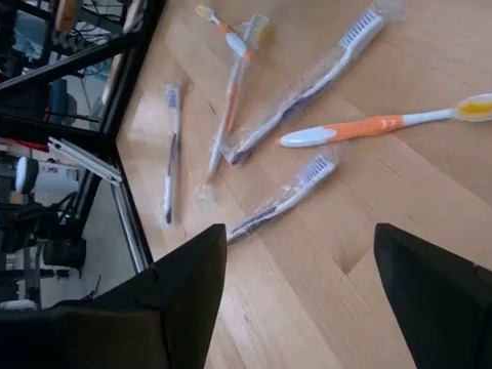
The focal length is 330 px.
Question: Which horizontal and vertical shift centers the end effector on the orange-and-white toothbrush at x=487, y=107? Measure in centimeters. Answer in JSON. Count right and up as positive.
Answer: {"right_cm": 9.6, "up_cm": 3.3}

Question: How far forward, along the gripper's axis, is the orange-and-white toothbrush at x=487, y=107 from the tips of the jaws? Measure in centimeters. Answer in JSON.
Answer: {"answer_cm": 7.2}

